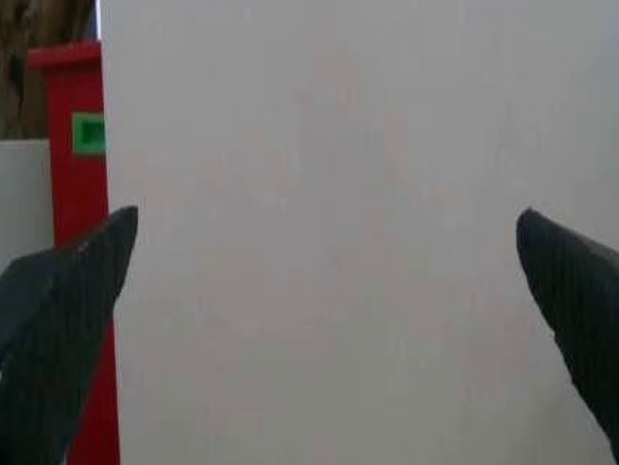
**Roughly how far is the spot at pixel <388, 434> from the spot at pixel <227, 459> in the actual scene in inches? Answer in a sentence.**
From the spot at pixel <388, 434> to the spot at pixel <227, 459> it is 6.2 inches.

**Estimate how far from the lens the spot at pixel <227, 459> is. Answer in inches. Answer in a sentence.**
The image puts the spot at pixel <227, 459> at a depth of 18.3 inches.

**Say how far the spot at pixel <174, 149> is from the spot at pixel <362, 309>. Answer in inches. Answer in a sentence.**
distance from the spot at pixel <174, 149> to the spot at pixel <362, 309> is roughly 7.9 inches

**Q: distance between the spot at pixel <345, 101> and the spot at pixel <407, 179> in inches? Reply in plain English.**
Straight-line distance, the spot at pixel <345, 101> to the spot at pixel <407, 179>: 2.8 inches.

